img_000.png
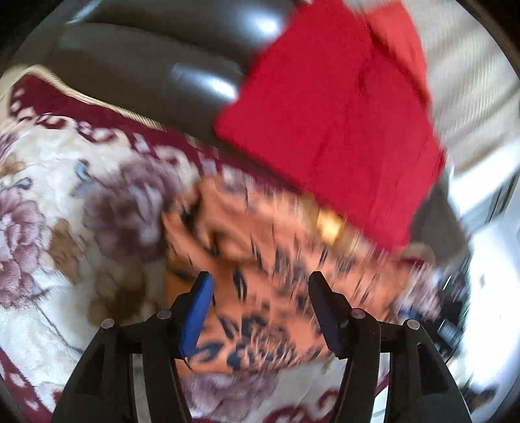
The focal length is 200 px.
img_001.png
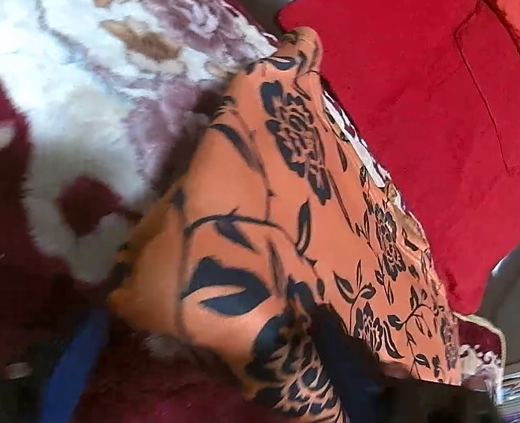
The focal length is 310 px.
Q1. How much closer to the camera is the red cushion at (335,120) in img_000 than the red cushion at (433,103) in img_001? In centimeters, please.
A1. 13.8 cm

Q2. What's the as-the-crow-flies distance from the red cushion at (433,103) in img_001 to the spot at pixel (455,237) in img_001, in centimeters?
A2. 30.4 cm

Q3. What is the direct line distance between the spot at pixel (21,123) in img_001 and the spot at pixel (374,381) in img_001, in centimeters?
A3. 15.4 cm

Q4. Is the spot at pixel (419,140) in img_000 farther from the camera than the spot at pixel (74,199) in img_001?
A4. Yes

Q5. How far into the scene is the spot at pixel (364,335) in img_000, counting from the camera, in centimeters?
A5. 6.2 cm

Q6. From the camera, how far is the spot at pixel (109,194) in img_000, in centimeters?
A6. 16.3 cm

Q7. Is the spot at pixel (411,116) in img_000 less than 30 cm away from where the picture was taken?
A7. No

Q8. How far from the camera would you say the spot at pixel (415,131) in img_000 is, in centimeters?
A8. 47.0 cm

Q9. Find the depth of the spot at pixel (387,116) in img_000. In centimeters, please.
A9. 41.6 cm

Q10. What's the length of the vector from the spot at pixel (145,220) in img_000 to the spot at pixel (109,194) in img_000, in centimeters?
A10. 5.2 cm

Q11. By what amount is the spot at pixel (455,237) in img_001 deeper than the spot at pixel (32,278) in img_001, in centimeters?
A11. 53.9 cm

